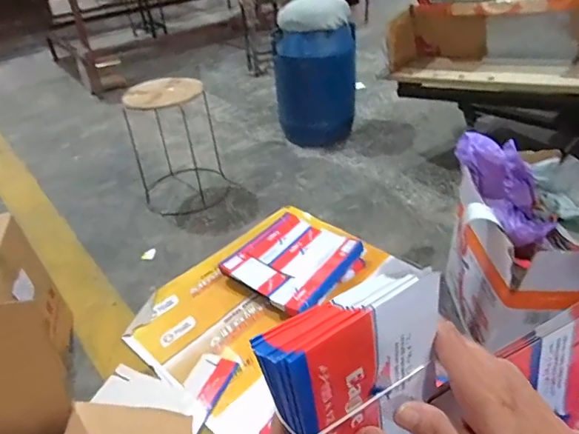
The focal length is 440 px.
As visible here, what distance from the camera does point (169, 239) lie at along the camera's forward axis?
1.602 metres

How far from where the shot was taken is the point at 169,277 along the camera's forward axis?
4.829 ft

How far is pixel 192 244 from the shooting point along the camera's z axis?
61.74 inches

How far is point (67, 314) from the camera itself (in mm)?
1301

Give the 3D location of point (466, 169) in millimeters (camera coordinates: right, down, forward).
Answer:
(436, -116, 1093)

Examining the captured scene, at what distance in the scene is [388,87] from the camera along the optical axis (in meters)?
2.431

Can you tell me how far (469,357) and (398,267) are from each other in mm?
1151

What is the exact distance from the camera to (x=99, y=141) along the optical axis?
2.207 meters

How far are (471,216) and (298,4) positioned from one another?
1262mm

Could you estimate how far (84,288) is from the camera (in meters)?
1.406

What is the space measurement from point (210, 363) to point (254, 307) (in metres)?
0.204

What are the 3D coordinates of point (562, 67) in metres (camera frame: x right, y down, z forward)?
(0.874, -0.478, 1.417)

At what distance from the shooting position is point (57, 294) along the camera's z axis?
4.106ft

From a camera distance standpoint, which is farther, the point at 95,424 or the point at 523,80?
the point at 523,80

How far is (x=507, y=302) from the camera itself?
0.929 meters

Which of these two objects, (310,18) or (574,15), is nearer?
(574,15)

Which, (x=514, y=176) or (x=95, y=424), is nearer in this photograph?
(x=95, y=424)

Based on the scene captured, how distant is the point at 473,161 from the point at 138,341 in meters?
1.000

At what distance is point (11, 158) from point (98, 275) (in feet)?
4.110

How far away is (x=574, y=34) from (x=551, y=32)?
0.064 m

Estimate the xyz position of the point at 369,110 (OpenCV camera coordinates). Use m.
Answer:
(0.418, -0.558, 2.322)

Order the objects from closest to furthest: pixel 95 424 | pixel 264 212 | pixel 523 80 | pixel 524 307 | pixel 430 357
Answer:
pixel 430 357
pixel 95 424
pixel 524 307
pixel 523 80
pixel 264 212

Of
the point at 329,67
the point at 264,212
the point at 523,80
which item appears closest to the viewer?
the point at 523,80
